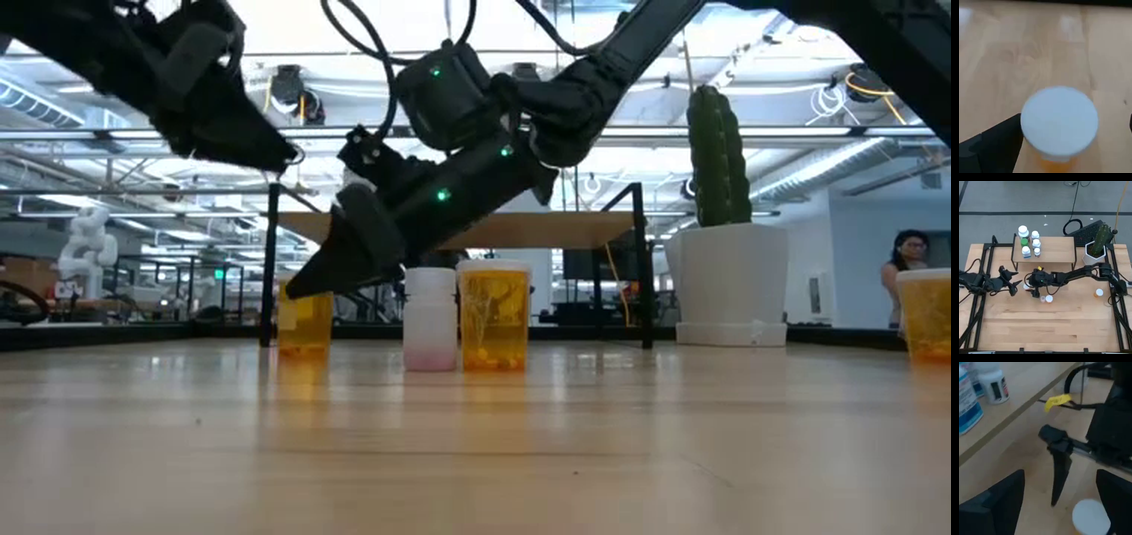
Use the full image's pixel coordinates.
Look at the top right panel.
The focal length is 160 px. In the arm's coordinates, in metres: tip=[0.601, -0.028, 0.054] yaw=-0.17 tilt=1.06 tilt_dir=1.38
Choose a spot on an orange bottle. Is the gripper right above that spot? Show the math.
Orange bottle: pixel (1060, 125)
Where the gripper would land: (1077, 119)
Error right in the picture ≈ -0.012 m
Error up in the picture ≈ -0.012 m
Picture right, in the arm's axes = (cos(yaw), sin(yaw)) = (cos(-0.17), sin(-0.17)) = (0.986, -0.169)
Picture up, in the arm's axes = (-sin(yaw), cos(yaw)) = (0.169, 0.986)
Move = error right · picture right + error up · picture up = -0.012 · (0.986, -0.169) + (-0.012) · (0.169, 0.986) = (-0.014, -0.010) m
New position = tip + move = (0.601, -0.028) + (-0.014, -0.010) = (0.587, -0.038) m
Length of the move = √((-0.014)² + (-0.010)²) = 0.017 m
Lined up (within 0.02 m)? 0.017 < 0.02, so yes
